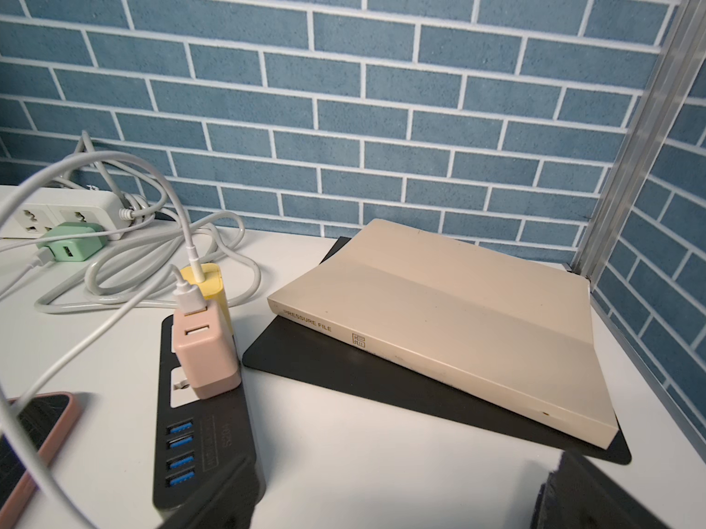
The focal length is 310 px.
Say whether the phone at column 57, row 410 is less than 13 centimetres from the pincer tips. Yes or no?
No
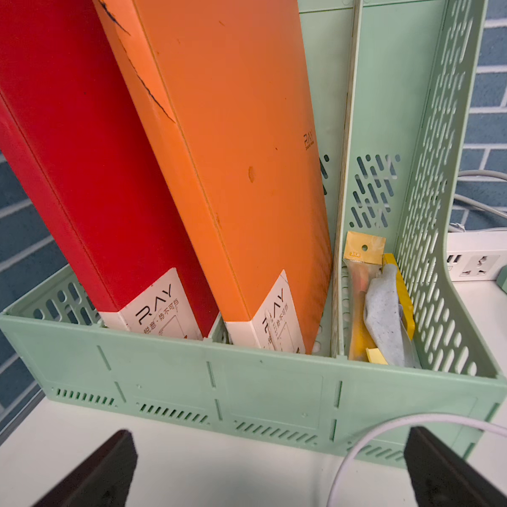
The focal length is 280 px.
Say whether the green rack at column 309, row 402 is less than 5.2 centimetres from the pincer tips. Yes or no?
No
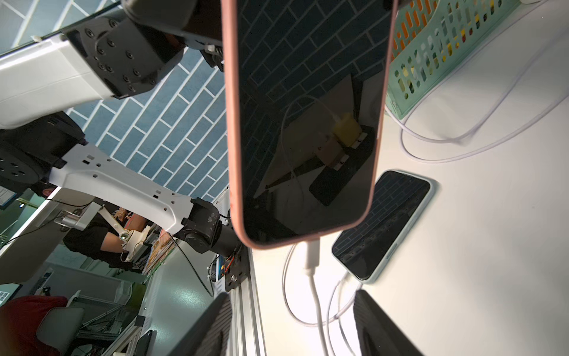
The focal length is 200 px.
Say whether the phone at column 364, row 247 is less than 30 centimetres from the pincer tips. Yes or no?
Yes
